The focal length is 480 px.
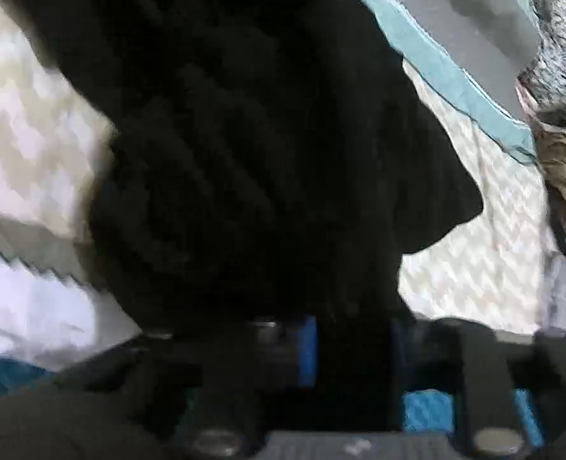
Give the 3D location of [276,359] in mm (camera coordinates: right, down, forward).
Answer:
(-2, 26, 94)

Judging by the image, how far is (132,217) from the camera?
0.194m

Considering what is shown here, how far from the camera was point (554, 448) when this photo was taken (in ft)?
0.175

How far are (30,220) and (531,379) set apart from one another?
0.198 meters

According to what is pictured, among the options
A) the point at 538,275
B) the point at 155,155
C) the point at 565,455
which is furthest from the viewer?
the point at 538,275

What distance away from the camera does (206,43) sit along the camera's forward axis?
0.193 metres

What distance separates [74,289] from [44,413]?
14.5 cm

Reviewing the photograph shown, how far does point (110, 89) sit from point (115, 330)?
0.113m

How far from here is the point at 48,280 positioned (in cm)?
19.3

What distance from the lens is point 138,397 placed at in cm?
7.5

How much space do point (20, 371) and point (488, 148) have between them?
580 mm

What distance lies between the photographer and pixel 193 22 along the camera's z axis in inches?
7.76

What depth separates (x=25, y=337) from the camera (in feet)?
0.589

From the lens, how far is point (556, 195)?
693 millimetres

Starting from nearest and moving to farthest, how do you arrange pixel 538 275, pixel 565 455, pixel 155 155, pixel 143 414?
pixel 565 455 → pixel 143 414 → pixel 155 155 → pixel 538 275

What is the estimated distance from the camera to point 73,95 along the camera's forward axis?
0.721 feet

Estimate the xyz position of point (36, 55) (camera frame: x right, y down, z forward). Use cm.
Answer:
(-12.7, -8.3, 20.7)

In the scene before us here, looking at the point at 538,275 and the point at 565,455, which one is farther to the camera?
the point at 538,275

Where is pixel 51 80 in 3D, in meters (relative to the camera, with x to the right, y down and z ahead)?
(-0.119, -0.071, 0.212)

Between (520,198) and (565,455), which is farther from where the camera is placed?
(520,198)

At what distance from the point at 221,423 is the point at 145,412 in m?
0.014

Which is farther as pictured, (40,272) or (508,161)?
(508,161)

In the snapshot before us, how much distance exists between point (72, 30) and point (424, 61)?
0.427 meters
